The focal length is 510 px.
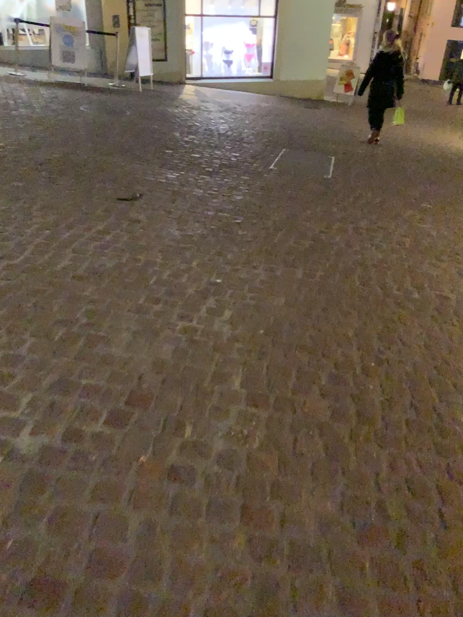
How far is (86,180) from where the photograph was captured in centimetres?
420

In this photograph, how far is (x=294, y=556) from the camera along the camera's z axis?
1.33m

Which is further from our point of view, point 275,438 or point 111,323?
point 111,323

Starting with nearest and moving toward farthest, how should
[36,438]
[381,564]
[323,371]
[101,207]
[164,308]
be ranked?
[381,564], [36,438], [323,371], [164,308], [101,207]

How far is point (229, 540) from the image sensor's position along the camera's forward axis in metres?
1.35

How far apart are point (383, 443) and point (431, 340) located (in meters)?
0.87

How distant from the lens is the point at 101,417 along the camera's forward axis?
1718mm

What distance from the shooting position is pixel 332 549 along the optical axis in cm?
136

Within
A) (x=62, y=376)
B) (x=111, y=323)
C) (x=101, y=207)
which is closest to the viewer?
(x=62, y=376)

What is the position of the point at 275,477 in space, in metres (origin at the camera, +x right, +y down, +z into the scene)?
(0.14, 0.54, 1.56)

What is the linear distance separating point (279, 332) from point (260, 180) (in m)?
2.68

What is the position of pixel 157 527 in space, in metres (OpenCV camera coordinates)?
(-0.20, 0.61, 1.37)

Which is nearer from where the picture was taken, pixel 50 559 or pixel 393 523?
pixel 50 559

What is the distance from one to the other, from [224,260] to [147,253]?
0.45 meters

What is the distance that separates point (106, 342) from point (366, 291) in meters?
1.48

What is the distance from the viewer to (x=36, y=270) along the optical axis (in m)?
2.64

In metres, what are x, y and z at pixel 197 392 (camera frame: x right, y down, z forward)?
(-0.12, 0.34, 1.89)

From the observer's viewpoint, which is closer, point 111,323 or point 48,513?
point 48,513

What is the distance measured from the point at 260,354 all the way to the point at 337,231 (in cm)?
185

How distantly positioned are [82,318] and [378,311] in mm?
1479

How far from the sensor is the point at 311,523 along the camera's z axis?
1429mm

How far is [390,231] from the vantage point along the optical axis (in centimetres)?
388

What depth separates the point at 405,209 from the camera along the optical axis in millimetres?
4453
